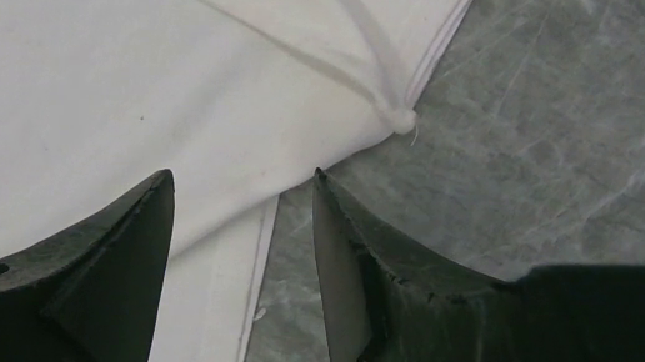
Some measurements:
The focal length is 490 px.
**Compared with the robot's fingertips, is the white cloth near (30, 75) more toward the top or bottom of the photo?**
Top.

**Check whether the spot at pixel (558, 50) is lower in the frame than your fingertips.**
No.

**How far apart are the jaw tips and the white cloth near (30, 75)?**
Approx. 157 mm.

